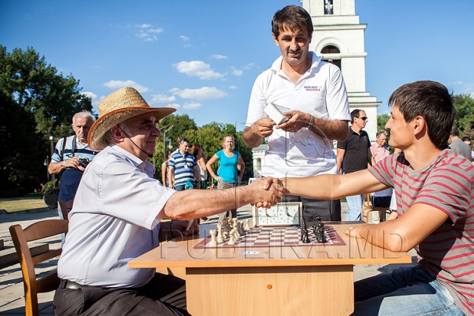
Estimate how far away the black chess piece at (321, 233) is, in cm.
210.4
